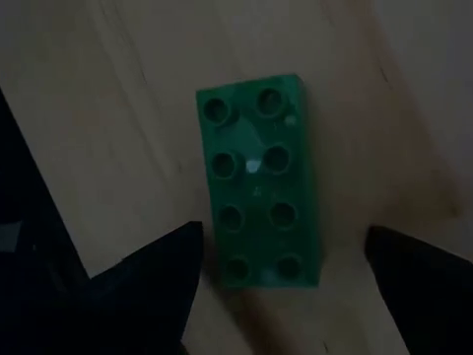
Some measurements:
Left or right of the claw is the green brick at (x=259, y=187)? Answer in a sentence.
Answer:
The green brick at (x=259, y=187) lies to the gripper's left.
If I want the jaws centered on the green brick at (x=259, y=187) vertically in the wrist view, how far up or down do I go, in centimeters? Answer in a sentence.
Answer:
The up/down offset of the green brick at (x=259, y=187) from the tool axis, in the gripper frame, is 2.0cm up.
